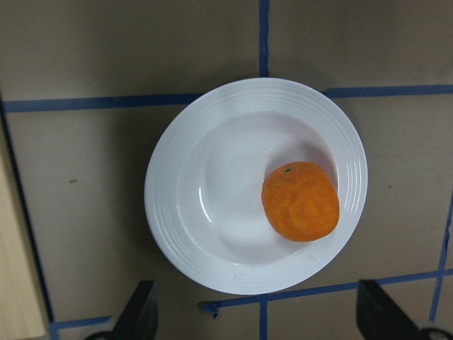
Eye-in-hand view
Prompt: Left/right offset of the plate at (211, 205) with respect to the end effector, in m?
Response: left: 0.031 metres

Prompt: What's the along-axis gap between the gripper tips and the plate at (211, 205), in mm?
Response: approx. 199 millimetres

